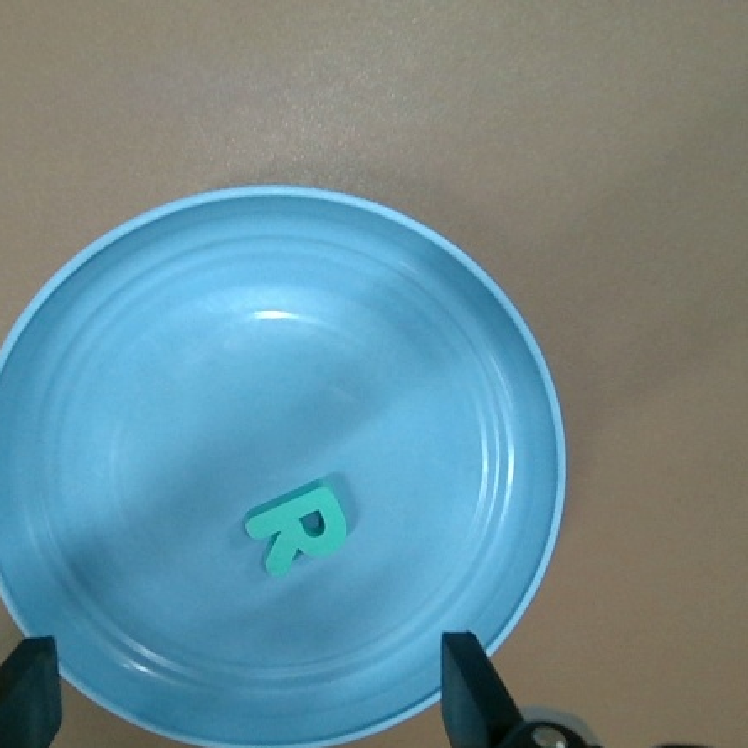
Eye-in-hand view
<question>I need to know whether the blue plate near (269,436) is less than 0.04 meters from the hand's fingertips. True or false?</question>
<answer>false</answer>
